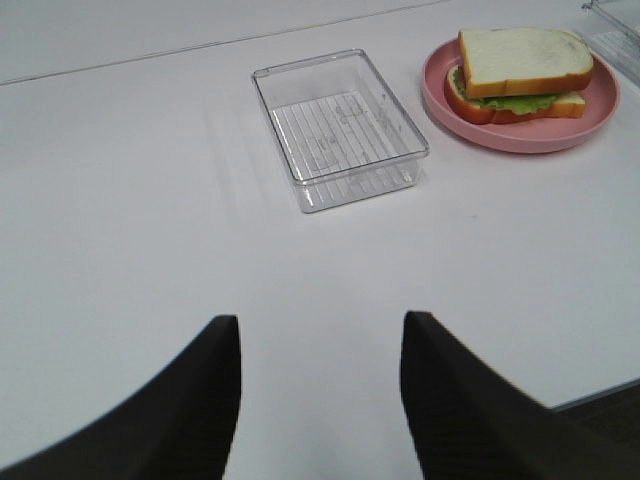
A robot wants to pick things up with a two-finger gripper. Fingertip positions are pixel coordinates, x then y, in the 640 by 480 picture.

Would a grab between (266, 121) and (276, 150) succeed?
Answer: No

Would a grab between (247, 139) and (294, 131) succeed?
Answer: Yes

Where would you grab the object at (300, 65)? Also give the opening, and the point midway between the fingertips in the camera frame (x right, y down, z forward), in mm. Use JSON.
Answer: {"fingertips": [[360, 116], [402, 98]], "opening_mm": 57, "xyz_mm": [71, -124, 549]}

